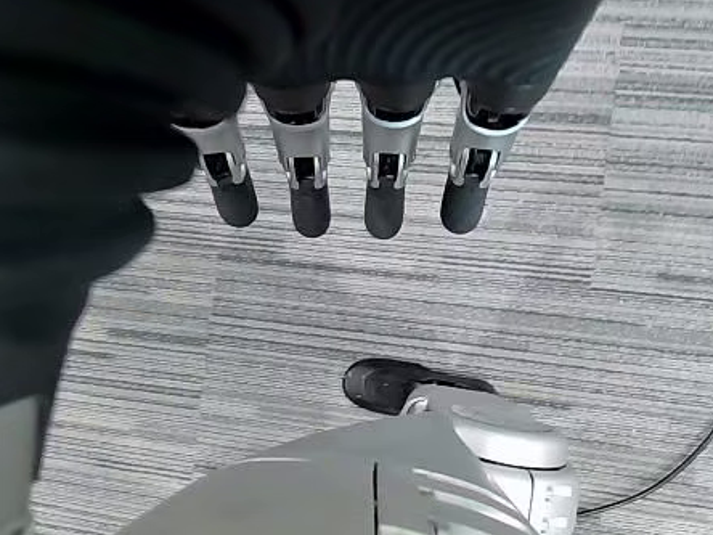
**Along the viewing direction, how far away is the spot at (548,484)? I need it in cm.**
Around 31.8cm

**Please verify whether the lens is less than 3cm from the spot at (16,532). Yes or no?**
No

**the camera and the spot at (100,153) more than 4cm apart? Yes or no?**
Yes

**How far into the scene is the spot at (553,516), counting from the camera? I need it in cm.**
Around 31.2cm

